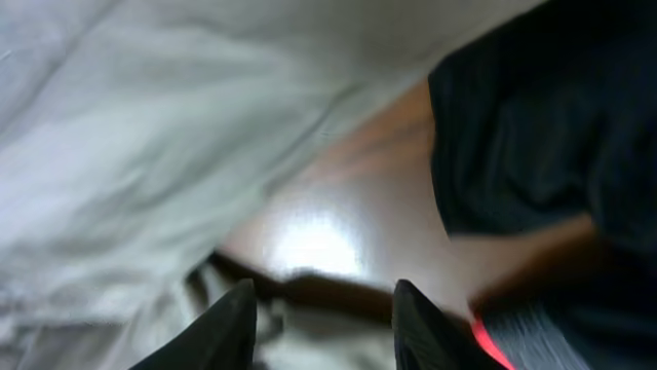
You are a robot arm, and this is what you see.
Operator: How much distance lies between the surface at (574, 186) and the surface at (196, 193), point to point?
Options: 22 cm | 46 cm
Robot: 22 cm
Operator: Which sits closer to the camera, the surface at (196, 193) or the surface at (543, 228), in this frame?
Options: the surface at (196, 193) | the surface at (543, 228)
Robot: the surface at (543, 228)
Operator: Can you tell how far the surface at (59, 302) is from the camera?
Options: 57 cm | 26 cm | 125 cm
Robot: 26 cm
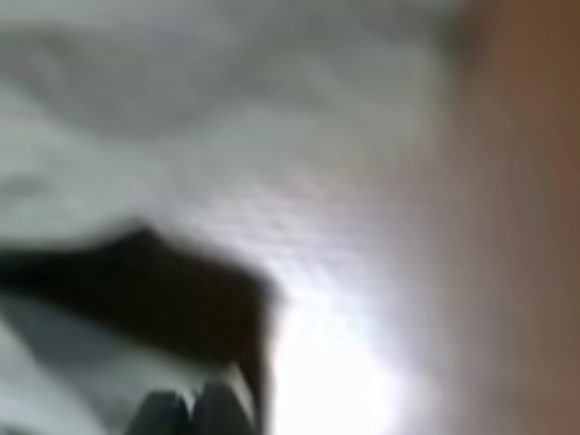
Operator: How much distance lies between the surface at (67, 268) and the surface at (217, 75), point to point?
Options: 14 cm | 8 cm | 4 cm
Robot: 8 cm
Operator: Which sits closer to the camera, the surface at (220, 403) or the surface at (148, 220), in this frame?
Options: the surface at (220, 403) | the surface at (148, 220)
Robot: the surface at (220, 403)
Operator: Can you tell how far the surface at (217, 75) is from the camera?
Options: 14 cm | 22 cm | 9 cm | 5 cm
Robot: 22 cm
